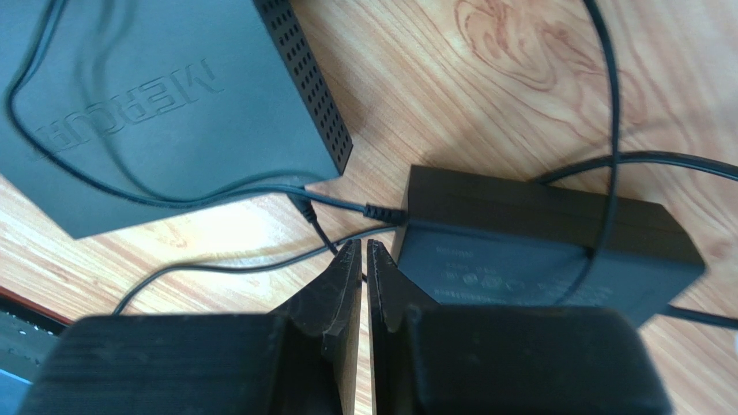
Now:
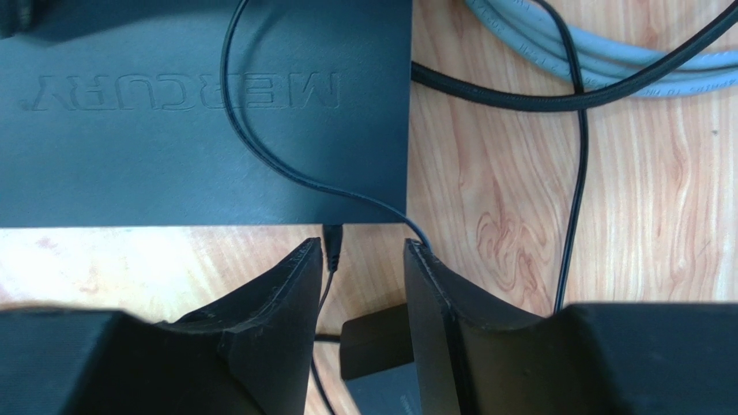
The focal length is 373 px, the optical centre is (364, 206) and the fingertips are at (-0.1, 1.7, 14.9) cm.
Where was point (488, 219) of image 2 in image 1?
[468, 8]
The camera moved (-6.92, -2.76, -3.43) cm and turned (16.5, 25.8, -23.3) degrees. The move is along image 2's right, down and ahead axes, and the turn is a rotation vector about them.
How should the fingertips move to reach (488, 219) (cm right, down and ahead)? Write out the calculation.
Match in image 1: (468, 8)
Lens distortion: small
With the camera's turn undone = (468, 8) rotated by (-16.5, -25.8, 23.3) degrees = (339, 152)
Disparity in x = 339 - 488 = -149 px
Pixels from centre = 339 - 364 = -25 px
Depth = (focal length · move right - pixels from centre · move ahead) / disparity = (373 · (-6.92) - (-25) · (-3.43)) / (-149) = (-2581.16 - 85.75) / (-149) = -2666.91 / (-149) = 17.9 cm
Right of the camera = (x - centre x) · depth / focal length = (488 - 364) · 17.9 / 373 = 6.0 cm
Down from the camera = (y - centre y) · depth / focal length = (219 - 206) · 17.9 / 373 = 0.6 cm
From the fingertips = (right, down, depth) - fingertips = (6.0, 0.6, 17.9) - (-0.1, 1.7, 14.9) = (6.1, -1.1, 3.0) cm
If I closed now, would that point be between the fingertips? no
